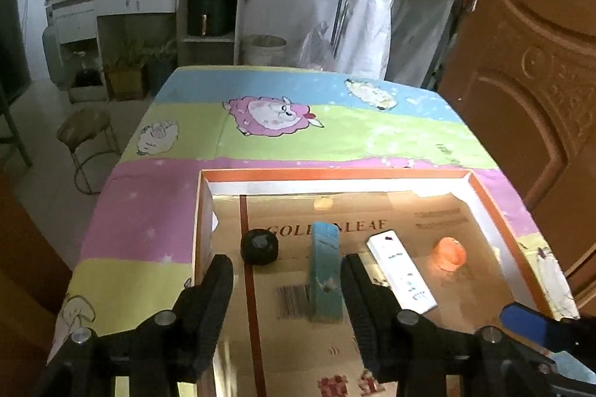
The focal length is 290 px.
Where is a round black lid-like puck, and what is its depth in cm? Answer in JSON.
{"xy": [258, 247], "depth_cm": 21.7}
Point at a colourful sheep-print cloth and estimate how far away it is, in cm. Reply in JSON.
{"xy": [211, 118], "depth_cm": 36.8}
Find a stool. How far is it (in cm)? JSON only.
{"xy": [83, 124], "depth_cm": 94.4}
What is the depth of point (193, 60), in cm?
153.2
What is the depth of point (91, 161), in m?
1.176
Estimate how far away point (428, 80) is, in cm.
110.0
